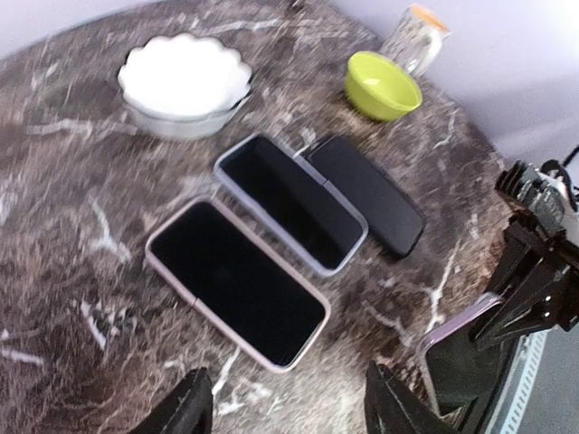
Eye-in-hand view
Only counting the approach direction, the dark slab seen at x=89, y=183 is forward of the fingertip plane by 17.1 centimeters.
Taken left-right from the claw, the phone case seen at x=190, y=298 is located 7.1 centimeters left.
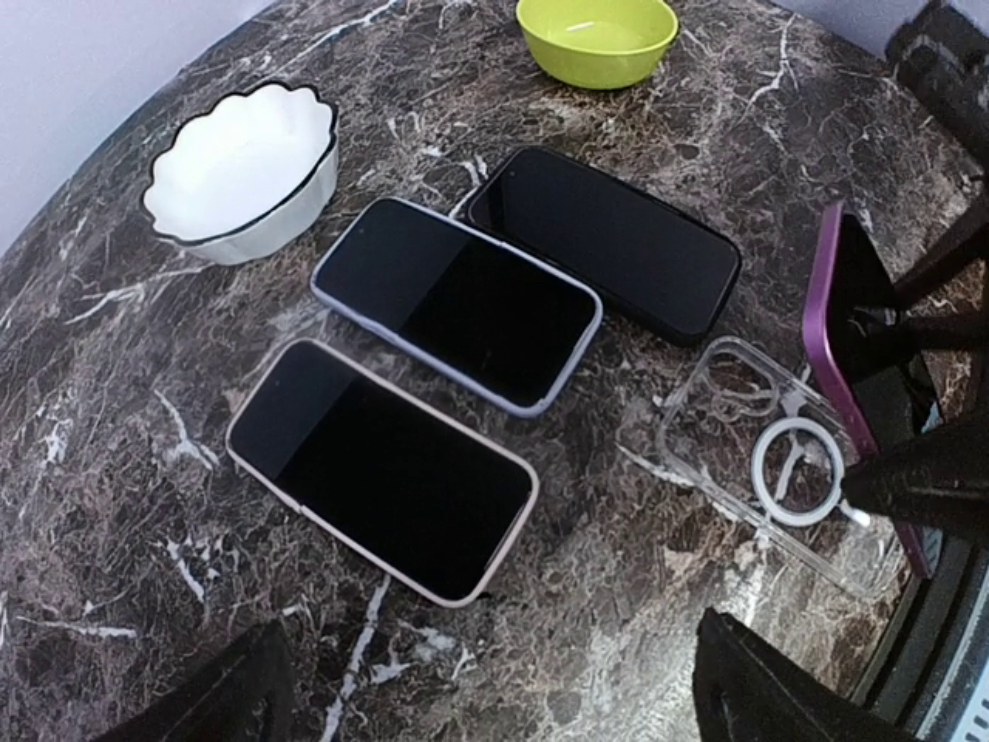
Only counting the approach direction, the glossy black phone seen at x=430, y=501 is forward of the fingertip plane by 12.7 centimeters.
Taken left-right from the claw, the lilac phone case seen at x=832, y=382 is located 8.6 centimeters right.
